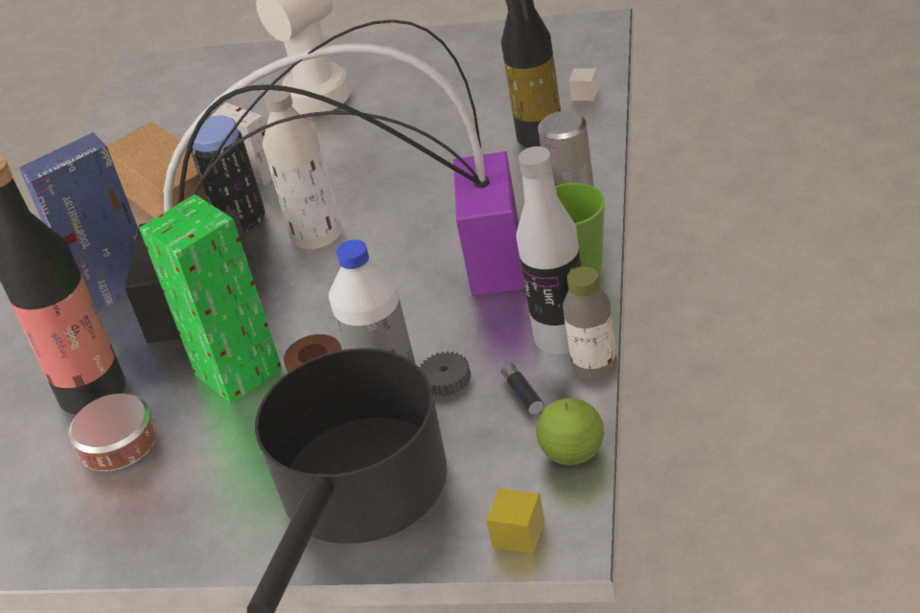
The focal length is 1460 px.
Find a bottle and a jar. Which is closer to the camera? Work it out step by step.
Bottle: pixel (589, 326), depth ≈ 143.1 cm
Jar: pixel (229, 173), depth ≈ 171.0 cm
Compare the depths: 143.1 < 171.0
Answer: bottle
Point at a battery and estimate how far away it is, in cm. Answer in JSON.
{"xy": [522, 389], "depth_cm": 145.8}
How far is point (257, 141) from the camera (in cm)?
180.4
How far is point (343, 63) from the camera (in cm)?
204.0
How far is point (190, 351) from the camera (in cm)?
154.8
